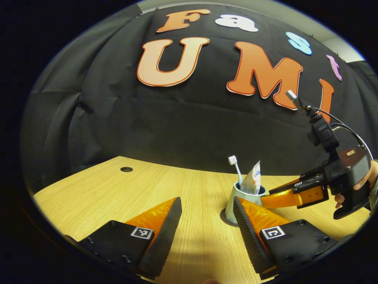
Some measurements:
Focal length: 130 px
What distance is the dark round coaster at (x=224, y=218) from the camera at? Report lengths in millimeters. 280
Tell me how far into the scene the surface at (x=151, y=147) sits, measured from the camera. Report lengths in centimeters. 58
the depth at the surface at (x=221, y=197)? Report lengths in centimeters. 39
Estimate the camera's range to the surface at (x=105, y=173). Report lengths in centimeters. 42
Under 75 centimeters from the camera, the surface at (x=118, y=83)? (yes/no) yes
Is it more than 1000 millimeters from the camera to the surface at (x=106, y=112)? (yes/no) no
